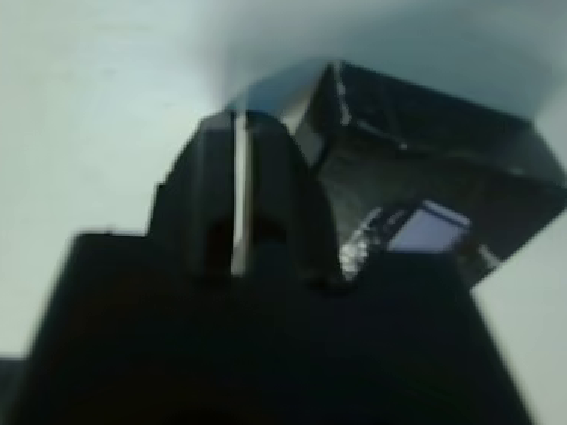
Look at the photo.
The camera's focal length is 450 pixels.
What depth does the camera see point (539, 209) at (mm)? 107 mm.
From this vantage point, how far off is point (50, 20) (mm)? 97 mm.
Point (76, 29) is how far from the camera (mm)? 99 mm.
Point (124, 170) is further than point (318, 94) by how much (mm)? 28 mm.
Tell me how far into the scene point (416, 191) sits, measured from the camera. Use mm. 104 mm.
